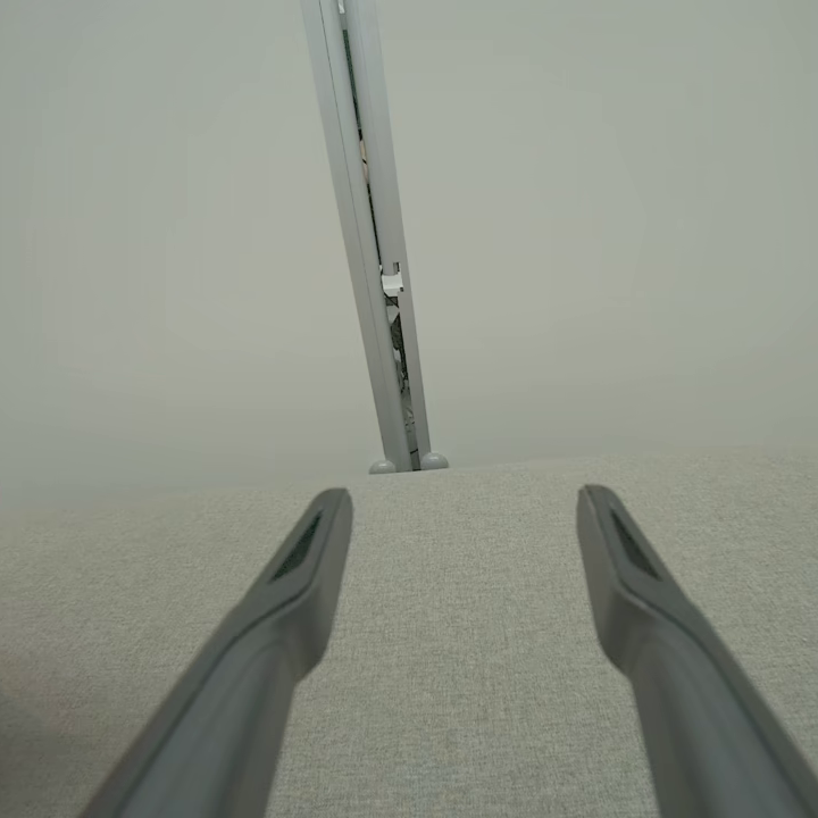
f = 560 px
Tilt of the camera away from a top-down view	69°
